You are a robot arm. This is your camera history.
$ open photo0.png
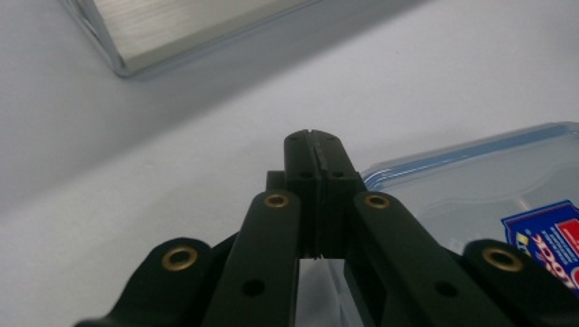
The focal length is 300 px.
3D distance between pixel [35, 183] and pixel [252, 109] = 10.7 centimeters.
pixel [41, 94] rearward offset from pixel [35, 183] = 2.3 centimeters.
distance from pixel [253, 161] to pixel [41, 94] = 11.8 centimeters.
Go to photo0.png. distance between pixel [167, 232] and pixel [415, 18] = 23.6 centimeters.
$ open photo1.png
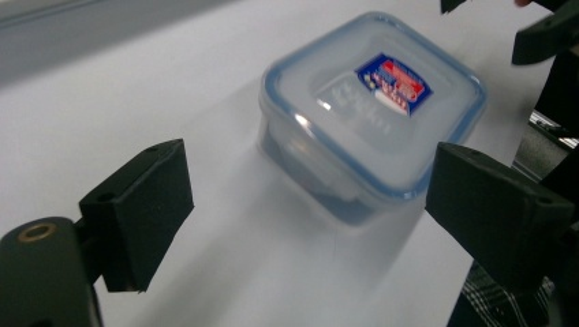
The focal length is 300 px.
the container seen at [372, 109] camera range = 14.1 centimeters.
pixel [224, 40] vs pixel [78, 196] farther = Pixel [224, 40].
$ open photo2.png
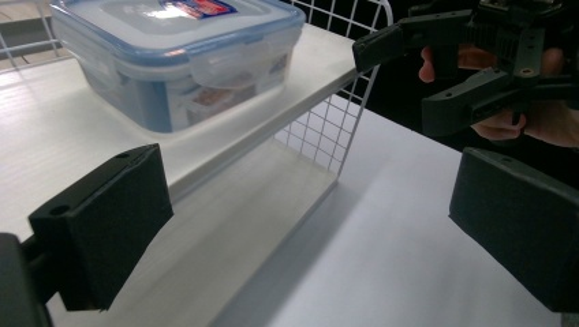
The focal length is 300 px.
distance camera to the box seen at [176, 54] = 13.2 centimeters.
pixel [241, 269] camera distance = 30.7 centimeters.
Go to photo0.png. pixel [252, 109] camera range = 16.8 centimeters.
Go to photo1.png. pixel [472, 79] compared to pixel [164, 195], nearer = Pixel [164, 195].
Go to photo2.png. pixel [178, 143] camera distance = 15.6 centimeters.
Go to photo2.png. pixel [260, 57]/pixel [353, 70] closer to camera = Pixel [260, 57].
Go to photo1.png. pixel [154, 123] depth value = 16.8 centimeters.
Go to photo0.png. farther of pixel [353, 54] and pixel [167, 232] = Pixel [353, 54].
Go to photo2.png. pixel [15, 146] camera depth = 14.6 centimeters.
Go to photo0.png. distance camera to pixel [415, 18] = 23.4 centimeters.
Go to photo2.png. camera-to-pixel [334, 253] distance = 35.1 centimeters.
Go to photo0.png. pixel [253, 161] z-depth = 15.2 centimeters.
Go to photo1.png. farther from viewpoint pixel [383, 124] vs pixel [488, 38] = Pixel [488, 38].
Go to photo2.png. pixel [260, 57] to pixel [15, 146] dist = 13.3 centimeters.
